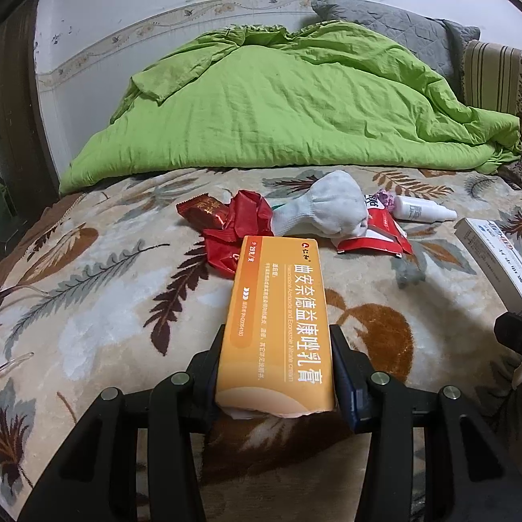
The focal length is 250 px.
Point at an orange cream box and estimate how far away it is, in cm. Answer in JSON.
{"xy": [276, 321], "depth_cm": 10.3}
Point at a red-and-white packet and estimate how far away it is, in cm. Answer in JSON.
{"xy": [378, 237], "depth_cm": 22.7}
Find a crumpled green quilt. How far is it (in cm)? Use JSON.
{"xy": [294, 105], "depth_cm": 45.7}
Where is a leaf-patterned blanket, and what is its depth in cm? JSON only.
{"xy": [101, 289], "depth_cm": 19.5}
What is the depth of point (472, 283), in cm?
18.3
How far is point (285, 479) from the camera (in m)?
0.09
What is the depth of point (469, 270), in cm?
19.8
